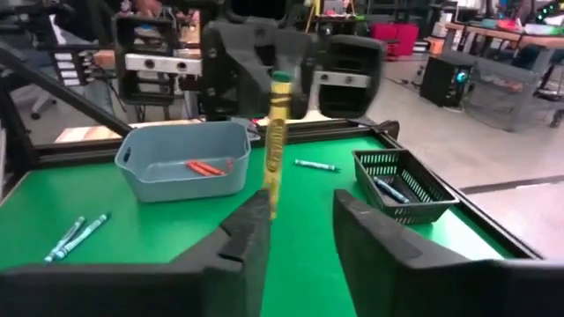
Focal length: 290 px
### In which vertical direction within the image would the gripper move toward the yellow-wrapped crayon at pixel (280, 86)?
up

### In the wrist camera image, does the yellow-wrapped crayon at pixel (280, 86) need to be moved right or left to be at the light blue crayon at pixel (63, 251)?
left

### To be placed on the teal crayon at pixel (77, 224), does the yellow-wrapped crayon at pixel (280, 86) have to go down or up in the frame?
down

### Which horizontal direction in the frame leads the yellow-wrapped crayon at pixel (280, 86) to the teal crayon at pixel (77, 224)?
left

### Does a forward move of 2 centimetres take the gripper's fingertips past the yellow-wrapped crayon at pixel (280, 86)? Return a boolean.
false

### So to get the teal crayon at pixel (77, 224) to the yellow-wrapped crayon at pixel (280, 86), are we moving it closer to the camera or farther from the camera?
closer

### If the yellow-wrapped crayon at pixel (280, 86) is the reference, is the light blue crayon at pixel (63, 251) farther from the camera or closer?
farther

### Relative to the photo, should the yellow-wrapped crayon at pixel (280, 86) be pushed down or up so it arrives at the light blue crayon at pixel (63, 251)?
down

